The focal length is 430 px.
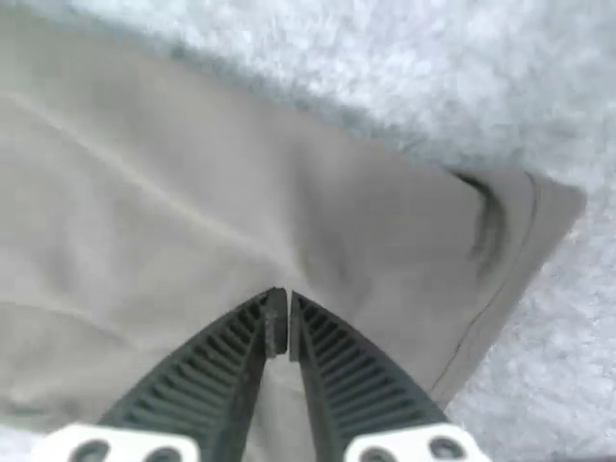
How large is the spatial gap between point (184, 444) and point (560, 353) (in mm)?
153

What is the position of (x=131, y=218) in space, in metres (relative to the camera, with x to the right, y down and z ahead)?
(-0.060, -0.004, 0.140)

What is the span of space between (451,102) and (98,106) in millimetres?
103

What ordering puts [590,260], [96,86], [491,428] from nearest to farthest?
[96,86]
[590,260]
[491,428]

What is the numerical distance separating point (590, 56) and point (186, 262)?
0.139 metres

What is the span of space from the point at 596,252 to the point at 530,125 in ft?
0.178

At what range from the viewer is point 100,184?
13.6 cm

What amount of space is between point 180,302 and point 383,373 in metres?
0.086

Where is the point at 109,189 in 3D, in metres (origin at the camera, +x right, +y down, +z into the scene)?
(-0.065, -0.013, 0.137)

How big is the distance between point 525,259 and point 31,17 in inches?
6.46

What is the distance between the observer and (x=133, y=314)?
0.509 ft

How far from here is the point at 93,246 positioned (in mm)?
144

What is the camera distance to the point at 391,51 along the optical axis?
0.409ft

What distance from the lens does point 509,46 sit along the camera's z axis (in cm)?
12.4

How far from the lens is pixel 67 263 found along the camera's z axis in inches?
5.74

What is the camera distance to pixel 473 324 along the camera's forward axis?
0.154 metres

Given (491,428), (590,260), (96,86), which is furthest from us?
(491,428)

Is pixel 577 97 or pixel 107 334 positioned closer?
pixel 577 97

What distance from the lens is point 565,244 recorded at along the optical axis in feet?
0.493

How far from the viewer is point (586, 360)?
6.75 inches

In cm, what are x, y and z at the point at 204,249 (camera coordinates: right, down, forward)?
(-3.8, 0.6, 14.5)

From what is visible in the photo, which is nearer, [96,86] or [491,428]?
[96,86]

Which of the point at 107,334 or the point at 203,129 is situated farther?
the point at 107,334
